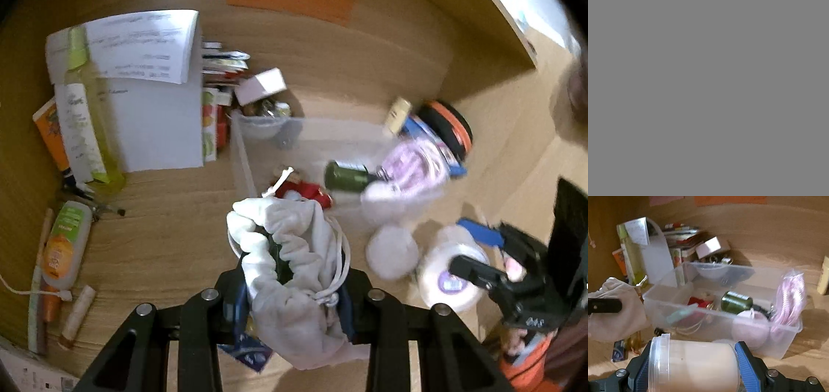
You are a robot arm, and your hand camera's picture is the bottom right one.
camera proximity pixel (807, 350) vs the cream plastic tub seen at (698, 370) = cream plastic tub seen at (698, 370)
pixel (680, 379) camera depth (centimeters) = 8
which farther pixel (772, 228) or pixel (760, 254) = pixel (760, 254)
nearest to cam (pixel (779, 349)|pixel (646, 308)) = pixel (779, 349)
camera depth of pixel (604, 294) (centimeters) = 16
